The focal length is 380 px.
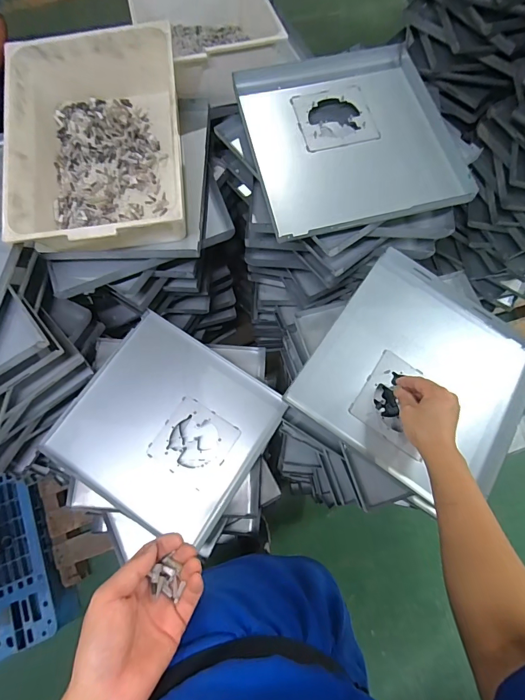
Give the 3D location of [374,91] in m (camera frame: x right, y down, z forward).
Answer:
(0.200, -0.461, 0.675)

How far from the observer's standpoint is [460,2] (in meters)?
0.857

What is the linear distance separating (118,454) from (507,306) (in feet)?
4.035

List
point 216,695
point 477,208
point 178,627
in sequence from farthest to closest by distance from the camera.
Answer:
point 477,208 > point 178,627 > point 216,695

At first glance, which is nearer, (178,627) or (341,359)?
(178,627)

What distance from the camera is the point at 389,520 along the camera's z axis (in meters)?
1.193

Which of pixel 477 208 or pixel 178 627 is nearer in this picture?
pixel 178 627

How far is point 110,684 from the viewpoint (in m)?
0.291

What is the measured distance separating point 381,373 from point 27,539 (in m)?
1.101

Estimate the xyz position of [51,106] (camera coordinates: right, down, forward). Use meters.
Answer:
(-0.389, -0.448, 0.697)

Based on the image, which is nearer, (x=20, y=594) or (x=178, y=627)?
(x=178, y=627)

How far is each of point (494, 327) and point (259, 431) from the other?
0.458 meters

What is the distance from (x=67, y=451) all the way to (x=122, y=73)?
0.683 m

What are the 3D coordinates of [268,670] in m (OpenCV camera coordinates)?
(0.005, 0.266, 0.314)

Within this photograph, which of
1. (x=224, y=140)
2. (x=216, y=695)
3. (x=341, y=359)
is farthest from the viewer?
(x=224, y=140)

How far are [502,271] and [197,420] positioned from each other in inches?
38.11

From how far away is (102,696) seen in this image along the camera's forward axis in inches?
11.27

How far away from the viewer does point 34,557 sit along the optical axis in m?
1.068

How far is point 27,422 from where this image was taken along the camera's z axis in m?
0.685

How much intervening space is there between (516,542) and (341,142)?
4.457ft

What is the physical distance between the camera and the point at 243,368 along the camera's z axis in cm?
76.4

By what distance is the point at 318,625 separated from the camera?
0.412m

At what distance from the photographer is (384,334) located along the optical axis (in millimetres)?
632
